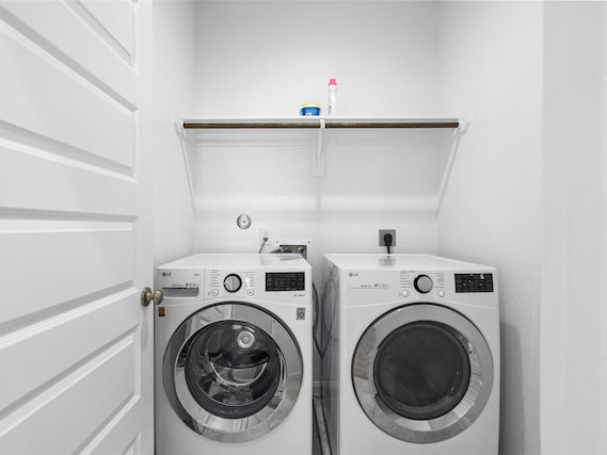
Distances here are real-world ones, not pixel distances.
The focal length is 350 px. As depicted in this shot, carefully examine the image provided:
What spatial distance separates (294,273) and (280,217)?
82 cm

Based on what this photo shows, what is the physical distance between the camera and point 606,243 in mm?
208

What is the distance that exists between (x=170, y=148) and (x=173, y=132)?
11 centimetres

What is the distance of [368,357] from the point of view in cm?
142

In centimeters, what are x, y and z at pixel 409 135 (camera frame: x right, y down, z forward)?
(68, -59, 228)

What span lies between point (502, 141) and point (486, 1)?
71 centimetres

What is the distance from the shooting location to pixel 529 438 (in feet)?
4.59

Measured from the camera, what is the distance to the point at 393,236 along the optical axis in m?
2.26

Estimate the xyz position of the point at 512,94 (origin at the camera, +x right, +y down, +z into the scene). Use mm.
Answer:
(896, -573, 1536)

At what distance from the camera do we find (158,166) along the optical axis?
5.30ft

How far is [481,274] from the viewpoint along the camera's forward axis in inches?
58.6

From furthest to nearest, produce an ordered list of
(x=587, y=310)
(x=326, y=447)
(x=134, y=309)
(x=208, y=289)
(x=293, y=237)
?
(x=293, y=237) > (x=326, y=447) > (x=208, y=289) > (x=134, y=309) > (x=587, y=310)

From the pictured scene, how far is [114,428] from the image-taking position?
986 millimetres

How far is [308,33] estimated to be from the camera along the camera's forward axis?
7.47 ft

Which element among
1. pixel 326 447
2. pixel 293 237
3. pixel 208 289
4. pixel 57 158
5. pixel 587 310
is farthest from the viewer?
pixel 293 237

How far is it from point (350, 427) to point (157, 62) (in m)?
1.83

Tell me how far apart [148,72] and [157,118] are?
0.39 metres

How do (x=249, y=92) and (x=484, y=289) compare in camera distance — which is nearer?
(x=484, y=289)

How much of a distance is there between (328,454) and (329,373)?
35 cm

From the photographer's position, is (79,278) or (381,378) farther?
(381,378)

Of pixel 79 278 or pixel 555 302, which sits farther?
pixel 79 278

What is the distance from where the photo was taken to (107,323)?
0.94 metres

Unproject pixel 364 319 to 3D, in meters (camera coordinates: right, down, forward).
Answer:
(0.25, 0.38, 1.44)
